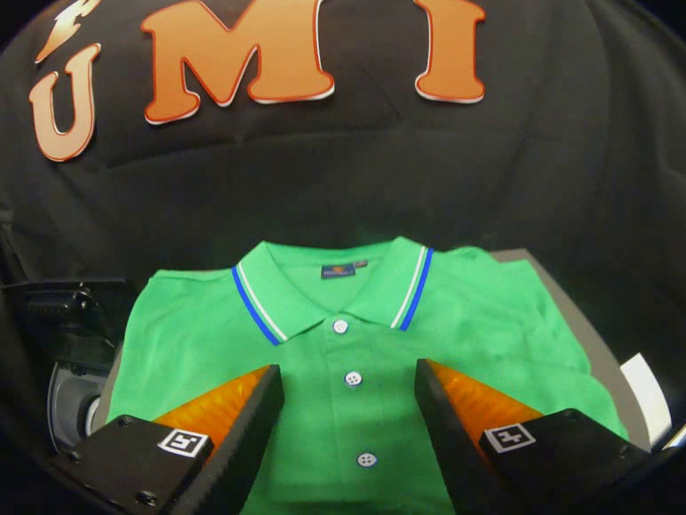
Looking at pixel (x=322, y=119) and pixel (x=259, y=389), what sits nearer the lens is pixel (x=259, y=389).
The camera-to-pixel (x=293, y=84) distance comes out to 45.6 cm.
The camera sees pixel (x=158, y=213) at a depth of 58.1 cm.
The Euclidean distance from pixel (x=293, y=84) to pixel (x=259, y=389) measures 57.3 cm.
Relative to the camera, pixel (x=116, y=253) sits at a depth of 62.1 cm.
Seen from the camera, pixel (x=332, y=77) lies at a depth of 45.7 cm.
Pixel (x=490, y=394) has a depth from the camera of 9.9 cm.
